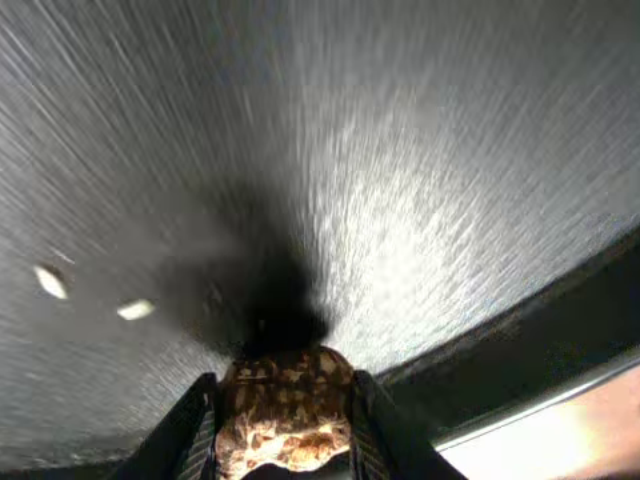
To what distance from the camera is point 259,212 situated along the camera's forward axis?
0.248 feet

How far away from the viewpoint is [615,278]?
0.361 ft

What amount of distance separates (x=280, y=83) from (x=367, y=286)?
51 millimetres

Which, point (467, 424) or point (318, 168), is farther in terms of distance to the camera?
point (467, 424)

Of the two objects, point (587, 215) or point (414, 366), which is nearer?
point (587, 215)

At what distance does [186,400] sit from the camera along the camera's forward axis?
0.250 feet

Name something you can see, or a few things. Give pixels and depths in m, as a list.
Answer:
- beige-brown food scrap (287,408): 0.081 m

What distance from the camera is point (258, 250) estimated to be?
0.082 m

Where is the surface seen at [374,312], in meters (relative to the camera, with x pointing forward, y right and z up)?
(0.104, 0.013, -0.017)

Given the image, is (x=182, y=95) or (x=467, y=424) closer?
(x=182, y=95)

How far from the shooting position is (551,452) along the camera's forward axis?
23.1 centimetres

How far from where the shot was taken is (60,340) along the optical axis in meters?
0.090

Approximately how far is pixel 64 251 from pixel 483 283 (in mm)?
89

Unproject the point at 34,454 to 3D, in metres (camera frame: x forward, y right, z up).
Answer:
(0.123, -0.086, -0.065)

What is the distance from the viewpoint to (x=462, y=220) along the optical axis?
0.088 metres

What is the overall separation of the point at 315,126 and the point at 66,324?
0.216ft

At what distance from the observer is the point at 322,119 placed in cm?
6.6

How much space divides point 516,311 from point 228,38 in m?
0.099
